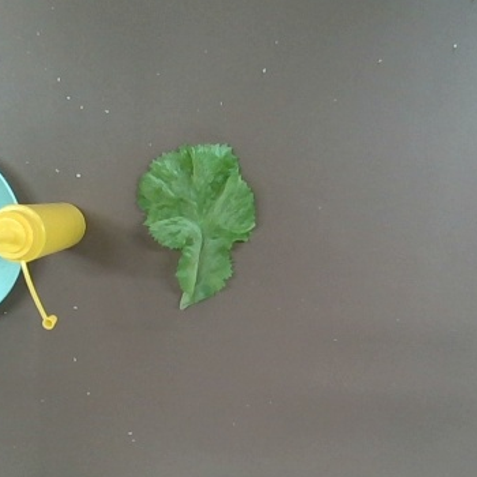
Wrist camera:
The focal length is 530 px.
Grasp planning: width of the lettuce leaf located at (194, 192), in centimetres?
10.9 centimetres
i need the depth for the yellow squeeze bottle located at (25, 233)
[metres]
0.414 metres
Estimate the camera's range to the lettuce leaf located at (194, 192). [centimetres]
54.3 centimetres
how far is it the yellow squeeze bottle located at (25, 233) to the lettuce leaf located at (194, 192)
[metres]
0.193 metres
